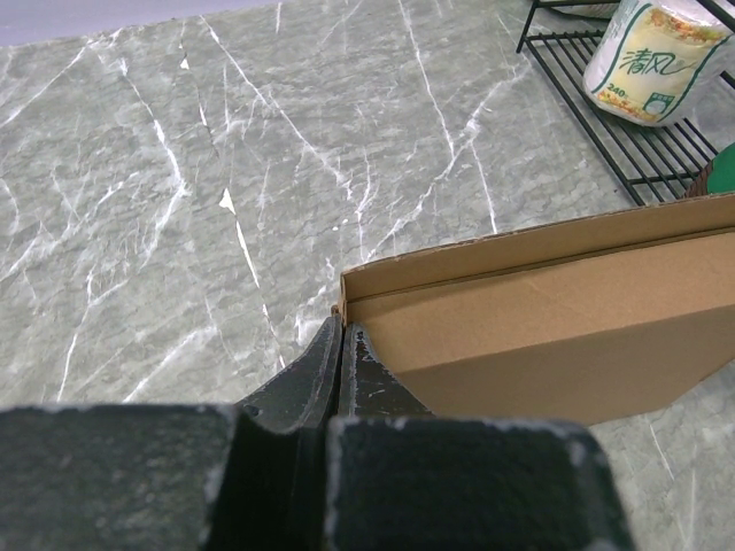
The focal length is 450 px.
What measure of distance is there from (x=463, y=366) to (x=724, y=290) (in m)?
0.104

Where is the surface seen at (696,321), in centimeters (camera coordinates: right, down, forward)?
(12.6, 1.7, 17.0)

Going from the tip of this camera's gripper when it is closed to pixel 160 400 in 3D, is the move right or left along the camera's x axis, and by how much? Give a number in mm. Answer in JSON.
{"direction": "left", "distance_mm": 119}

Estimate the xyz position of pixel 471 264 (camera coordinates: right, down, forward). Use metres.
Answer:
(0.038, -0.005, 0.163)

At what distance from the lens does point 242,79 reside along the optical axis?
0.442m

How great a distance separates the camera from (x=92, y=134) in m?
0.391

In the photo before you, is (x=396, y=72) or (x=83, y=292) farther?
(x=396, y=72)

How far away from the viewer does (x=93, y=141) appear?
38.7cm

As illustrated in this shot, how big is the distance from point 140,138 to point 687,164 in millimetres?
485

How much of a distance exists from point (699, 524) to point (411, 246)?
23.9cm

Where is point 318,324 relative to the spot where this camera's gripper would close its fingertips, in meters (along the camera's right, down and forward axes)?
(-0.026, 0.013, 0.153)

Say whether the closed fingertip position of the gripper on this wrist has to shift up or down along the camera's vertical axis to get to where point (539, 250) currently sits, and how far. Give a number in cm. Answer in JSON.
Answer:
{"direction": "up", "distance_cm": 2.8}

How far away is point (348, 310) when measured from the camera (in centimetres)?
16.2

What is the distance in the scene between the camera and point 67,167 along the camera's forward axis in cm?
37.0

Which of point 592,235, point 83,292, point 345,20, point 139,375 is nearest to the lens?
point 592,235

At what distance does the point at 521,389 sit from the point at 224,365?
0.182 metres

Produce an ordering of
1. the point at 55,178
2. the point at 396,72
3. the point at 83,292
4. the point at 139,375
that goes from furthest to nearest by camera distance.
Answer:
1. the point at 396,72
2. the point at 55,178
3. the point at 83,292
4. the point at 139,375

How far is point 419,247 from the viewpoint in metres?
0.340

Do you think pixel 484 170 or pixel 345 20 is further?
pixel 345 20

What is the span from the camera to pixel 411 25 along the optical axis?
1.663 ft

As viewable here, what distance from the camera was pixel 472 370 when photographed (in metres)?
0.162

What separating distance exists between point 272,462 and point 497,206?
349 millimetres

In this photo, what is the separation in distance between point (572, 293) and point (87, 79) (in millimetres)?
481

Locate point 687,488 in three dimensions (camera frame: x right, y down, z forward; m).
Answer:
(0.185, 0.121, 0.256)

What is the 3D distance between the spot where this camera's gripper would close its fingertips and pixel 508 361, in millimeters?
60

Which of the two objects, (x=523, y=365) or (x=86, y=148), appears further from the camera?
(x=86, y=148)

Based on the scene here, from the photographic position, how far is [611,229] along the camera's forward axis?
162 millimetres
